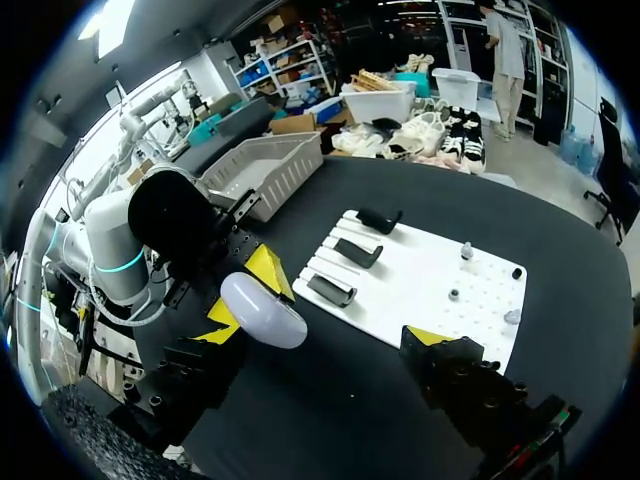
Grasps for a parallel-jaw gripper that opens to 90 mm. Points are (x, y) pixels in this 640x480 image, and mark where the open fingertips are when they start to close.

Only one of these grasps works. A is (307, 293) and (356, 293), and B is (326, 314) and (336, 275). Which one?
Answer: B

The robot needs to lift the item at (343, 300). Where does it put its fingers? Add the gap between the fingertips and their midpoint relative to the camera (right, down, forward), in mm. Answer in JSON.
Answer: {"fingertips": [[326, 310], [344, 282]], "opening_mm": 43, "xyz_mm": [14, 56, 256]}

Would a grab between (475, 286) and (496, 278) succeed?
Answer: No

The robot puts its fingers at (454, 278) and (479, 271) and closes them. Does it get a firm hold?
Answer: No

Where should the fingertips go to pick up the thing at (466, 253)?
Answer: [[451, 262], [474, 256]]

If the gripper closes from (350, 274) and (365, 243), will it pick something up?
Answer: Yes

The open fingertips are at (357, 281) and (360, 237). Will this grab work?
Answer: Yes

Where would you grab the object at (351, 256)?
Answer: [[351, 272], [366, 246]]

